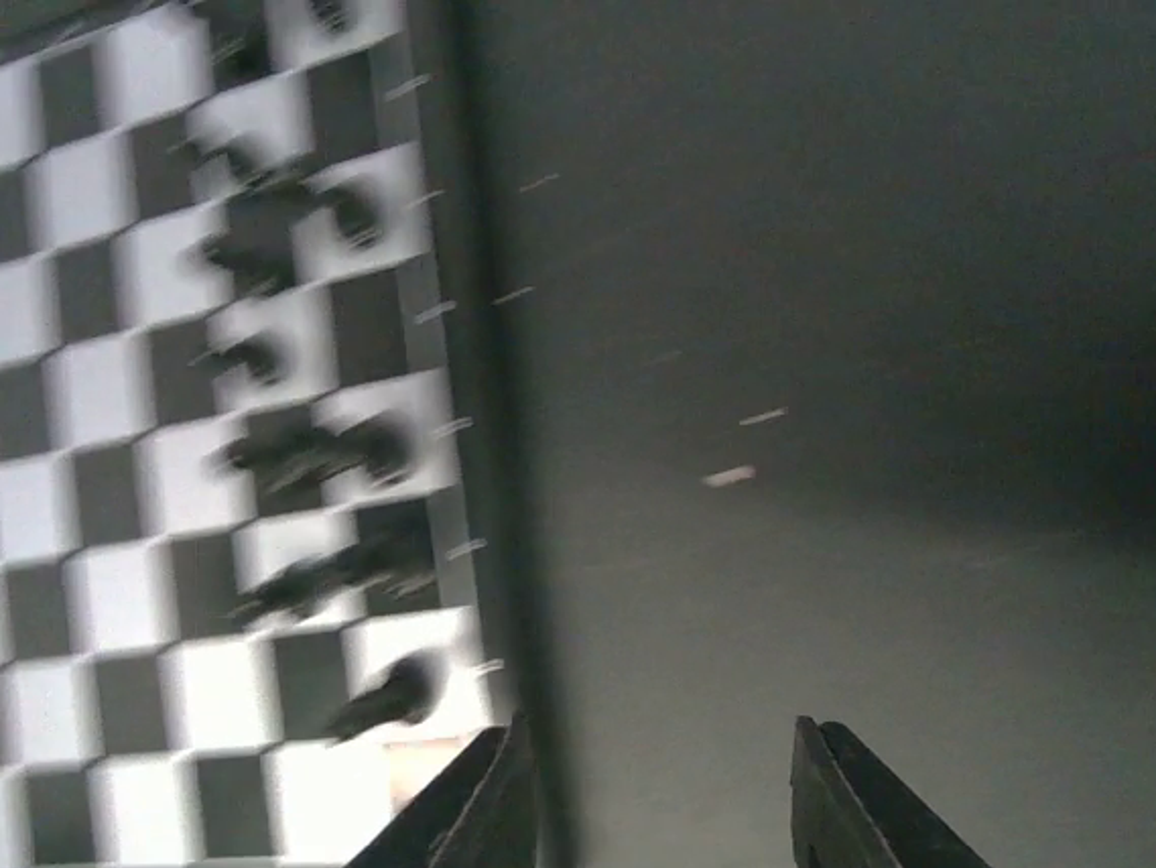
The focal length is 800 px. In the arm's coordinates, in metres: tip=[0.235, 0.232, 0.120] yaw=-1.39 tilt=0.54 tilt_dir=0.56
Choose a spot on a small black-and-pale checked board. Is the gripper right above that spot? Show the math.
Small black-and-pale checked board: at (169, 763)
Spot straight below the gripper: (759, 640)
Gap right in the picture ≈ -0.170 m
Gap up in the picture ≈ -0.038 m
Picture right, in the arm's axes = (cos(yaw), sin(yaw)) = (cos(-1.39), sin(-1.39)) = (0.180, -0.984)
Picture up, in the arm's axes = (-sin(yaw), cos(yaw)) = (0.984, 0.180)
Move = gap right × picture right + gap up × picture up = -0.170 × (0.180, -0.984) + (-0.038) × (0.984, 0.180) = (-0.068, 0.160) m
New position = tip + move = (0.235, 0.232) + (-0.068, 0.160) = (0.167, 0.392) m
Length of the move = √((-0.068)² + 0.160²) = 0.174 m
Lined up (within 0.02 m)? 0.174 ≥ 0.02, so no
